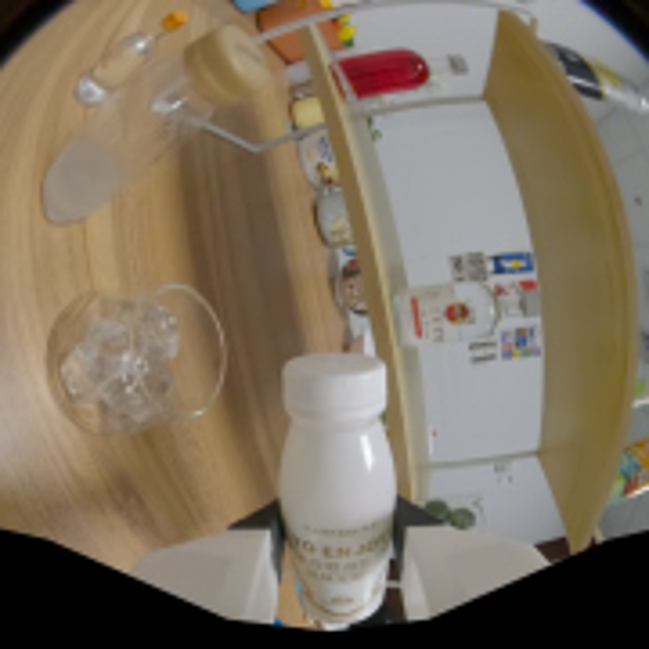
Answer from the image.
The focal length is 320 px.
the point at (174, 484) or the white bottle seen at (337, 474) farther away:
The point at (174, 484)
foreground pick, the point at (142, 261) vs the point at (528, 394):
The point at (142, 261)
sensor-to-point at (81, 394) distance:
4.6 inches
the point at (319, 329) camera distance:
20.4 inches
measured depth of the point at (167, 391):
5.8 inches
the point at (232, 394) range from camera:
11.0 inches
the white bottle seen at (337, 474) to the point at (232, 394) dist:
8.3 inches
